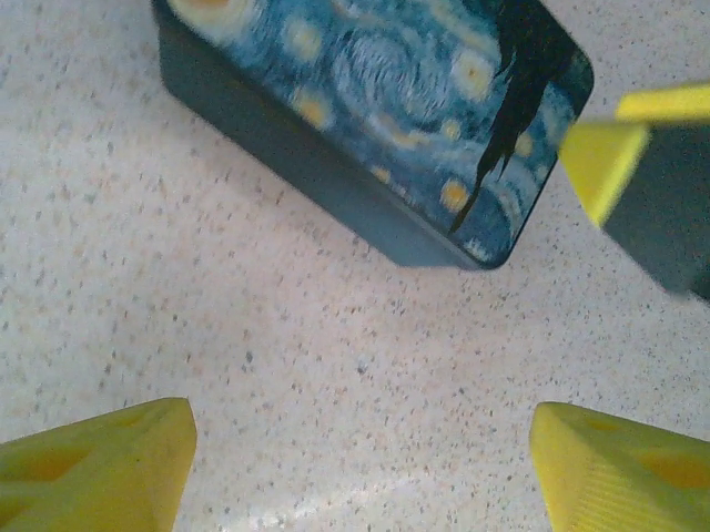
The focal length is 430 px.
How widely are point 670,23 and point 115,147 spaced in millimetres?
438

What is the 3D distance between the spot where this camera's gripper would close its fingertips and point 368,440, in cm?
16.9

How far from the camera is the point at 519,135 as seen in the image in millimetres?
197

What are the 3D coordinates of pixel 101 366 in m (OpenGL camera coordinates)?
(-0.116, -0.046, -0.196)

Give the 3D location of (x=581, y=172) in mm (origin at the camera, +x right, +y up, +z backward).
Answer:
(82, 34, -155)

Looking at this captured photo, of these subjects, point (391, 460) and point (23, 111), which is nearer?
point (23, 111)

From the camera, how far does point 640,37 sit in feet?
1.137

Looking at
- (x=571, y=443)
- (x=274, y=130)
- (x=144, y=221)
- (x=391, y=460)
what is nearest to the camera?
(x=571, y=443)

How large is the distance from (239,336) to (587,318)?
252 mm

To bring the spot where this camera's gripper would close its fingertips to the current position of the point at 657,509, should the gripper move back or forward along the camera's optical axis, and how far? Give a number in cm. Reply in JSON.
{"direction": "back", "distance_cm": 3.7}

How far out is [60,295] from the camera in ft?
0.624

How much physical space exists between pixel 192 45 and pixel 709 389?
1.550 ft

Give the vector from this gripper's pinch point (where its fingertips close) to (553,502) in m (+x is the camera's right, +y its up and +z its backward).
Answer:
(0.038, -0.012, 0.009)

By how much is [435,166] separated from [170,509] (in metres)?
0.147

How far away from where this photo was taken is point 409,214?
0.177 metres

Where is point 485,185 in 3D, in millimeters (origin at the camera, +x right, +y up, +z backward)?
(57, 35, -188)

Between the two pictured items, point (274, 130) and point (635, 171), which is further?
point (274, 130)

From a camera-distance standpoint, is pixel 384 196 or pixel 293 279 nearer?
pixel 384 196

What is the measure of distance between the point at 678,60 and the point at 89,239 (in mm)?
463

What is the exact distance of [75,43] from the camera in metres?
0.194

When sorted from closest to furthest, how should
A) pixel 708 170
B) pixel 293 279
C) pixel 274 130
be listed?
pixel 708 170, pixel 274 130, pixel 293 279

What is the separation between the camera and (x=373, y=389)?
250mm

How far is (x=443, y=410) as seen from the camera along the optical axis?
268 mm

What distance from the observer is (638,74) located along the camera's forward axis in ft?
1.132

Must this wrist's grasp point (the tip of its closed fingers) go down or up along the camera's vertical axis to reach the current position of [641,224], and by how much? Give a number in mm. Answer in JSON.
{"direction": "up", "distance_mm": 48}

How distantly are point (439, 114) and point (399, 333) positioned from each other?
12.9 centimetres

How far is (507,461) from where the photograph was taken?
28.8 centimetres
